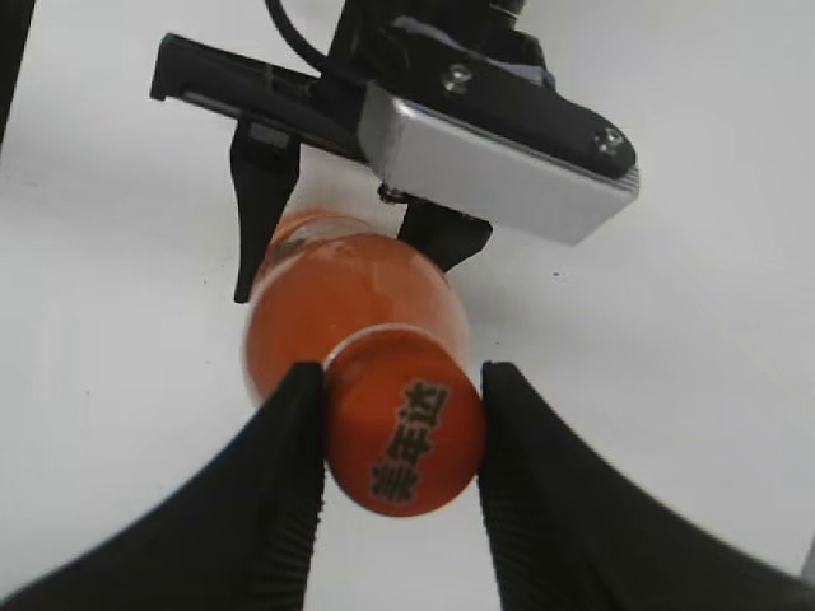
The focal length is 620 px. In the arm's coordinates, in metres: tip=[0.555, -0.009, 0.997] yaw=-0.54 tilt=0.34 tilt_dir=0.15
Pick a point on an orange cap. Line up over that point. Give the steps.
Orange cap: at (405, 427)
Going straight down, the gripper lands at: (404, 414)
Offset right in the image ≈ -0.004 m
Offset up in the image ≈ 0.005 m, after correcting for the viewing angle (in raw pixels, the point is below the landing spot)
Image right, in the arm's axes = (cos(yaw), sin(yaw)) = (cos(-0.54), sin(-0.54)) = (0.858, -0.514)
Image up, in the arm's axes = (-sin(yaw), cos(yaw)) = (0.514, 0.858)
Move = offset right × image right + offset up × image up = -0.004 × (0.858, -0.514) + 0.005 × (0.514, 0.858) = (-0.001, 0.006) m
Goal = tip + move = (0.555, -0.009) + (-0.001, 0.006) = (0.554, -0.003) m
Distance to move = √((-0.001)² + 0.006²) = 0.006 m
Lined up to begin with (within 0.02 m)? 0.006 < 0.02, so yes
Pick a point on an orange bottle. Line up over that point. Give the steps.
Orange bottle: at (347, 298)
Going straight down, the gripper lands at: (404, 414)
Offset right in the image ≈ -0.006 m
Offset up in the image ≈ 0.017 m
Image right, in the arm's axes = (cos(yaw), sin(yaw)) = (cos(-0.54), sin(-0.54)) = (0.858, -0.514)
Image up, in the arm's axes = (-sin(yaw), cos(yaw)) = (0.514, 0.858)
Move = offset right × image right + offset up × image up = -0.006 × (0.858, -0.514) + 0.017 × (0.514, 0.858) = (0.004, 0.018) m
Goal = tip + move = (0.555, -0.009) + (0.004, 0.018) = (0.559, 0.009) m
Distance to move = √(0.004² + 0.018²) = 0.018 m
Lined up to begin with (within 0.02 m)? 0.018 < 0.02, so yes
